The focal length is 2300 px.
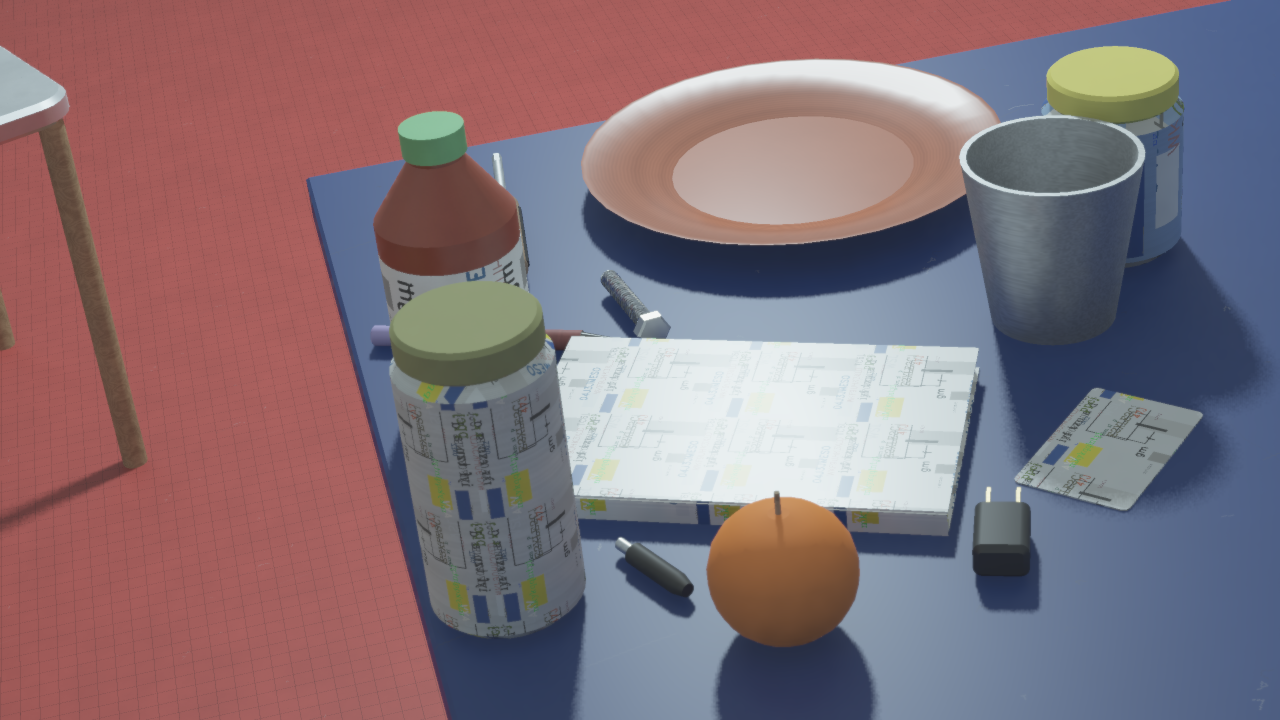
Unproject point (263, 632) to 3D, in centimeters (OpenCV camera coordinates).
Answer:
(-38.3, 27.7, 233.9)

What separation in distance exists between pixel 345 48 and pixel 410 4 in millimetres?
186

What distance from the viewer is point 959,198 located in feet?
4.096

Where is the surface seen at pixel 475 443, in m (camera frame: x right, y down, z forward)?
(-0.064, 0.032, 0.895)

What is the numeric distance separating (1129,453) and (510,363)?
0.301 m

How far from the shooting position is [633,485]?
1018mm

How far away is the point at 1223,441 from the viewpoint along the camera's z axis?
1.023 m

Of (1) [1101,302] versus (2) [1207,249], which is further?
(2) [1207,249]

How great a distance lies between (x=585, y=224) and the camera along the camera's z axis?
126.6 centimetres

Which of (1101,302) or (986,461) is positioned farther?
(1101,302)

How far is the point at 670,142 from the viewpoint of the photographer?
4.354 feet

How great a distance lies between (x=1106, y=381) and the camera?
42.34 inches

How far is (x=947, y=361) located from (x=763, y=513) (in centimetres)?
20.4

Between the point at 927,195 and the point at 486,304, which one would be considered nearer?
the point at 486,304

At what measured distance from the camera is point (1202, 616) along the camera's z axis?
0.919 metres

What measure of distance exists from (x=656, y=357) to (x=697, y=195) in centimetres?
18.7

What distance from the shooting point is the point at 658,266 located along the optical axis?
1216 mm
